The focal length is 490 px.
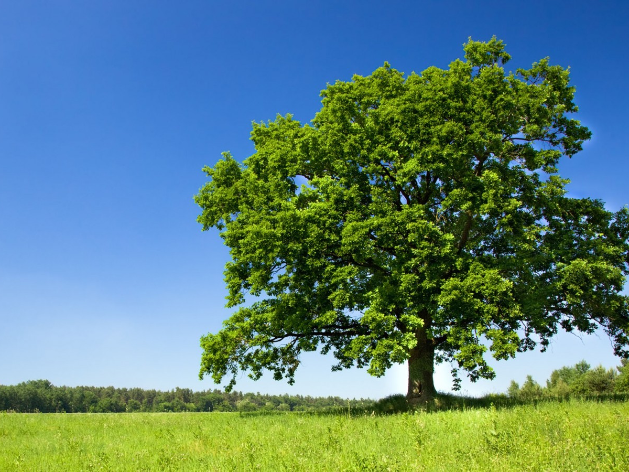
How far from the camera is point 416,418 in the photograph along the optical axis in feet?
45.8

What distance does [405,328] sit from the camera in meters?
21.7

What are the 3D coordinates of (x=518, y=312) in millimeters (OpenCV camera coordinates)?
(6985, 2672, 18744)

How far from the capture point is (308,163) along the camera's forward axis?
73.6 ft

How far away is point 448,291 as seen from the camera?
18461 millimetres

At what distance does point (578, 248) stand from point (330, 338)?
33.3 ft

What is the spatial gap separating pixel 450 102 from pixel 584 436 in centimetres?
1361

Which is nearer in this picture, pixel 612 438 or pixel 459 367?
pixel 612 438

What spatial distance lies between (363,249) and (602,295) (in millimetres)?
9744

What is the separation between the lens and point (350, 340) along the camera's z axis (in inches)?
856

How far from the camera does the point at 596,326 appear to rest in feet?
74.3

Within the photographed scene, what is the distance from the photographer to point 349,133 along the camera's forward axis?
21.9 metres

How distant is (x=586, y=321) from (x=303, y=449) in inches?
648

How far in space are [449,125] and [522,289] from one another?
6.83 metres

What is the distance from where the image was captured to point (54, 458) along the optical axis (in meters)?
10.7

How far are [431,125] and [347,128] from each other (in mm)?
3404

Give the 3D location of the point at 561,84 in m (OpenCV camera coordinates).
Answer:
(10.19, -6.38, 22.86)

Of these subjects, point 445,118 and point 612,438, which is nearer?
point 612,438

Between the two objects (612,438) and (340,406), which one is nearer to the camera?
(612,438)

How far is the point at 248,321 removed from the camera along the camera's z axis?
20107mm

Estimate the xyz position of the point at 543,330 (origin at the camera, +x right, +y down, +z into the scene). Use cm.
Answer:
(934, 394, 2246)
